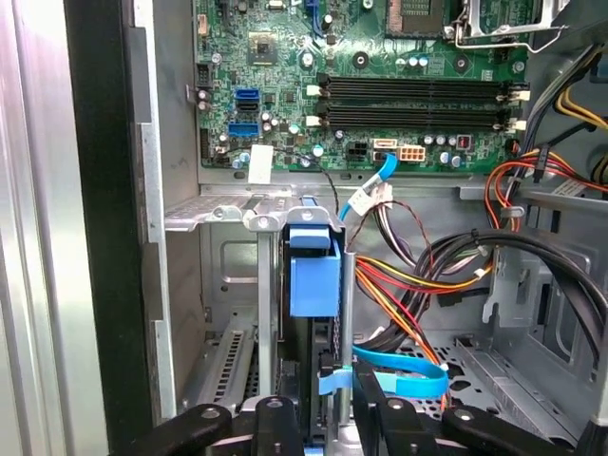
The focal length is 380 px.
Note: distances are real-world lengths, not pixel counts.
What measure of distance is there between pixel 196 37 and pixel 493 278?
271 mm

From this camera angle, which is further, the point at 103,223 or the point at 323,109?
the point at 323,109

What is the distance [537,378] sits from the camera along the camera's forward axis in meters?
0.264

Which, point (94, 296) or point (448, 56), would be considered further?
point (448, 56)

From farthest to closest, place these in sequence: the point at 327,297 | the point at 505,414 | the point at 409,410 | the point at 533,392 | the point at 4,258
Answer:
the point at 4,258 → the point at 533,392 → the point at 505,414 → the point at 327,297 → the point at 409,410

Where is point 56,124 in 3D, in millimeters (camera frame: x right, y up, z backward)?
(-196, 86, -294)

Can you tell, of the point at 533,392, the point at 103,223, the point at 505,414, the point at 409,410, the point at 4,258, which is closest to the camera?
the point at 409,410

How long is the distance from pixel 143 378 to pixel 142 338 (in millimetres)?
17

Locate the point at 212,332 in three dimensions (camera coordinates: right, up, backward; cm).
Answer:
(-7.8, -8.4, -31.8)

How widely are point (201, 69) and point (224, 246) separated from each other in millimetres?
135

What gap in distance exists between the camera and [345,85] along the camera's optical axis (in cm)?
27.1

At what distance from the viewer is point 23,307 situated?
1.053 feet

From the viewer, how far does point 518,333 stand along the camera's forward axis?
28.8 cm

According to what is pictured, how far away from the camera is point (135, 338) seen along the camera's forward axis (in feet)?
0.471

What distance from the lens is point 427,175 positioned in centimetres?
29.9

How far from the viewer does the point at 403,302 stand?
26.6cm

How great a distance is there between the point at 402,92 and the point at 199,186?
0.555 feet

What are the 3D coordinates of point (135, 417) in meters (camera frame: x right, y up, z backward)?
(-0.068, -0.074, -0.150)

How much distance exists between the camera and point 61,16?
27.9cm

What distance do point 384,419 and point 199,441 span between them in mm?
49

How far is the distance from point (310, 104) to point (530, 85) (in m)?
0.173

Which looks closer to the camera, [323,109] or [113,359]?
[113,359]

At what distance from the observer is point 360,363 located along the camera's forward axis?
0.504ft
